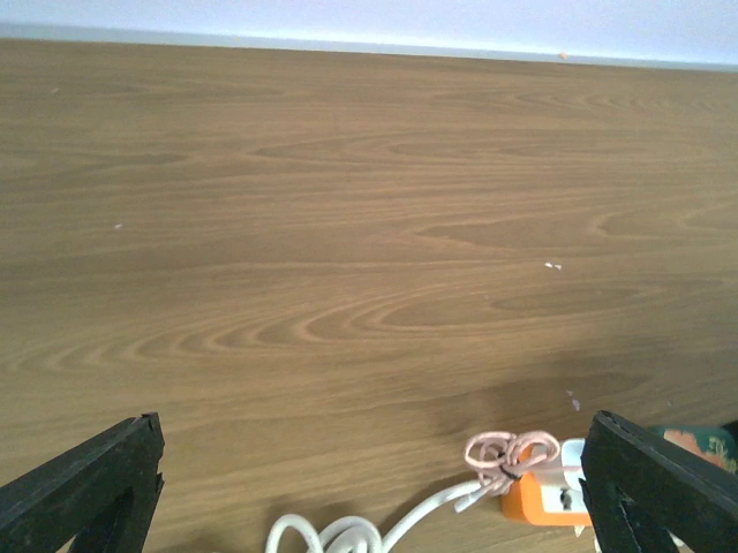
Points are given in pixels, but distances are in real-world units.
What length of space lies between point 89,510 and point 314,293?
0.910 ft

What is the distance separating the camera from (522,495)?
28.8 centimetres

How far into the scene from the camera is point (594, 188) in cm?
46.6

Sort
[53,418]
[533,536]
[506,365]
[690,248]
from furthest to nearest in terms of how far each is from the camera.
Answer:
[690,248], [506,365], [533,536], [53,418]

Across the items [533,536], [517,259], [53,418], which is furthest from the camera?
[517,259]

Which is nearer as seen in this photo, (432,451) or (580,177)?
(432,451)

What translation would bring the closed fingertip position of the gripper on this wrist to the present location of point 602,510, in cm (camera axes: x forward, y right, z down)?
(-0.8, 4.5, 1.0)

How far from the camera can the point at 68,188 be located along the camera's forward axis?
0.338 meters

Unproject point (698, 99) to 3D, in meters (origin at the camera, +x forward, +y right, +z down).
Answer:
(0.577, 0.426, -0.234)

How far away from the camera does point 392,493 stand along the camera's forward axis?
302 millimetres

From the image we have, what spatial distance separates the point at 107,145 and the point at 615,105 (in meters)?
0.541

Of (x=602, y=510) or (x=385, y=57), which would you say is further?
(x=385, y=57)

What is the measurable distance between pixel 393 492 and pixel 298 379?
100mm

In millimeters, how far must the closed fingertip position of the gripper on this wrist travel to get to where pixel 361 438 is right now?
229

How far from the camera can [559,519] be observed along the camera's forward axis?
28.8 cm

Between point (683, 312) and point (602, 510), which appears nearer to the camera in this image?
point (602, 510)

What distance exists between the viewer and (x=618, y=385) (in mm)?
376

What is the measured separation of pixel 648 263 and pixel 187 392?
0.430m

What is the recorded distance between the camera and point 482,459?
30.6cm

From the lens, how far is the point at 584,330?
390 millimetres

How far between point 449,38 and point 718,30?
375mm

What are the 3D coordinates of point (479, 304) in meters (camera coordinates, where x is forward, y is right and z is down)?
(0.377, 0.093, 0.019)

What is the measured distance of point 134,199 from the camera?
1.134 ft

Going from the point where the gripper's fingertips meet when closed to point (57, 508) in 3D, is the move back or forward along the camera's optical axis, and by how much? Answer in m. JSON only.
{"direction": "back", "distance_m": 0.030}

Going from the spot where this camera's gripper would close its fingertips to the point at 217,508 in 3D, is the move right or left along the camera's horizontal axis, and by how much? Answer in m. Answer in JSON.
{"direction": "left", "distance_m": 0.093}

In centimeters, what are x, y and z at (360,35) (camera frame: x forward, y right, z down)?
(48.5, -0.8, -26.6)

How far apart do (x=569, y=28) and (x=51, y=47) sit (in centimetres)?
54.3
